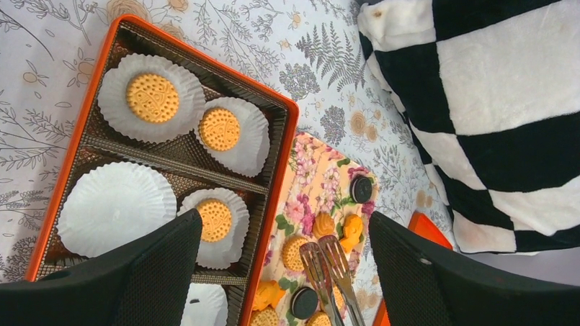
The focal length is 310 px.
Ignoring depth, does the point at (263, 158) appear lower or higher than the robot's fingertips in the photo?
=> higher
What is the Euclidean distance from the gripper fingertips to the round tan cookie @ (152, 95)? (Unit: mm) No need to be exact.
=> 224
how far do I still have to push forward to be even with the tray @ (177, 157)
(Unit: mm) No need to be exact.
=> 144
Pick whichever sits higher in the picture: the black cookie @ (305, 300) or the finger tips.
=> the finger tips
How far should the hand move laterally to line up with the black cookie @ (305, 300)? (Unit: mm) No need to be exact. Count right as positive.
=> 23
